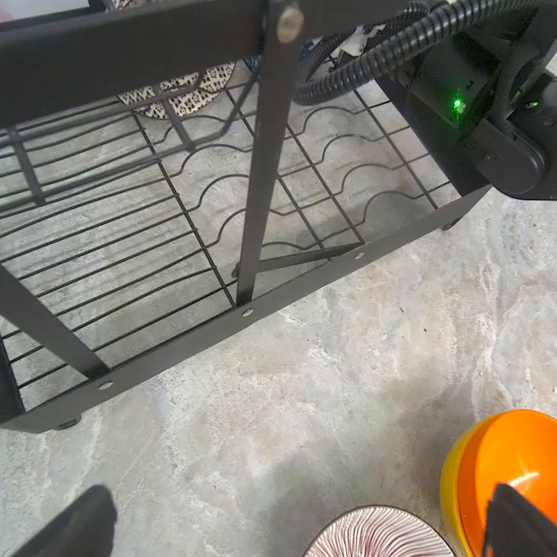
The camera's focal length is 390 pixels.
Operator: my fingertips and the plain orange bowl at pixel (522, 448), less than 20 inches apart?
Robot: Yes.
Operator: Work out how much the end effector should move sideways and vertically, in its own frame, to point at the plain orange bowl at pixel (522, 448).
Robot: Shift 154 millimeters to the right and 125 millimeters down.
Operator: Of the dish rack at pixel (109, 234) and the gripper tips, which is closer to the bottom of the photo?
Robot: The gripper tips are closer to the bottom edge than the dish rack at pixel (109, 234).
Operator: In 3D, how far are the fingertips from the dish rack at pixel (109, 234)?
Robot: It's 294 millimeters.
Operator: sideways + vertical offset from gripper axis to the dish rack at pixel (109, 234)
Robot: To line the gripper up with the dish rack at pixel (109, 234) in its own frame, it should move 157 millimeters to the left and 23 millimeters down.
